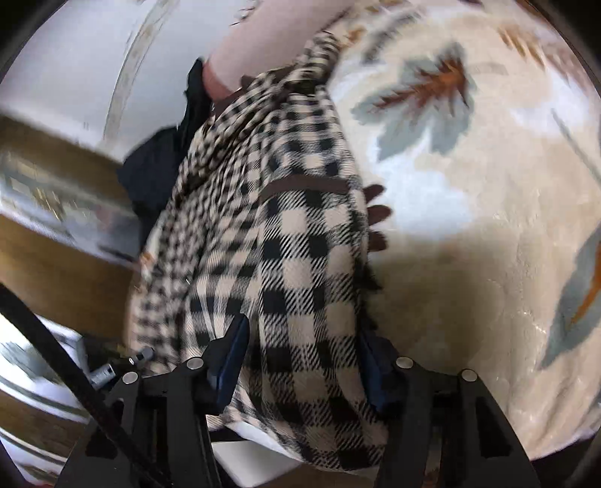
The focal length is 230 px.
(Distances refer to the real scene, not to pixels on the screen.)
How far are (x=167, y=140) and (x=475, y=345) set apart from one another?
833 mm

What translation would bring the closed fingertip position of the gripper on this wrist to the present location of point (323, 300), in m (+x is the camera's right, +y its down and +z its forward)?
(0.010, -0.017, -0.032)

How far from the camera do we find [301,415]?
7.9cm

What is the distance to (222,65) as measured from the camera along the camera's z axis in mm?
481

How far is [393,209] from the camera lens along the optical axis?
13.3cm

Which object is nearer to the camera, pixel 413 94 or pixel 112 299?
pixel 413 94

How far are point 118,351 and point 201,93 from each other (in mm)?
777

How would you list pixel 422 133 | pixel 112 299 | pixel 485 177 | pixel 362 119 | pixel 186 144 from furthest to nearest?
pixel 112 299
pixel 186 144
pixel 362 119
pixel 422 133
pixel 485 177

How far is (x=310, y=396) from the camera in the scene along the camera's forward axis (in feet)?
0.266

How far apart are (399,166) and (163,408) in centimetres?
18.4

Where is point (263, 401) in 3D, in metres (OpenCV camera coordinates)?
(-0.016, 0.068, 0.091)

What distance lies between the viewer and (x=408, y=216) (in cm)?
12.5

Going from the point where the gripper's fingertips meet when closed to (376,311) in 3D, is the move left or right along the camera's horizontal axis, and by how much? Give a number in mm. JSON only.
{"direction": "right", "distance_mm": 42}

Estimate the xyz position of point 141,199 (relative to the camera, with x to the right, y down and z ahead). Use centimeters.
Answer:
(-53.2, -19.4, 63.5)

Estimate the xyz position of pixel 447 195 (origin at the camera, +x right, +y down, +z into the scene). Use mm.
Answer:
(88, -36, 111)

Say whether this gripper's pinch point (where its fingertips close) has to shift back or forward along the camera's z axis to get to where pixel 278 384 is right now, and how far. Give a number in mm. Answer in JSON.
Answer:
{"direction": "back", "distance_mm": 41}

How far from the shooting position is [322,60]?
0.753 feet

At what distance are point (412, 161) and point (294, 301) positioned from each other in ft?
0.399

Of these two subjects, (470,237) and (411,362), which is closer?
(411,362)

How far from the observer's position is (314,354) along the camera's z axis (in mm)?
88

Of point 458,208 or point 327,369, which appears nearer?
point 327,369

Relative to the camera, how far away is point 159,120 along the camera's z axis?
3.040ft

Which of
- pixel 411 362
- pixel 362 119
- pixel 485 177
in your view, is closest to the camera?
pixel 411 362

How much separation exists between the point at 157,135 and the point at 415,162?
2.609 feet

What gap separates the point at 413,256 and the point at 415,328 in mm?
39

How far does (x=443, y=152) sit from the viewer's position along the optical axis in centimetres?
11.8

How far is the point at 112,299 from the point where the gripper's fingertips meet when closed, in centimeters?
127.3
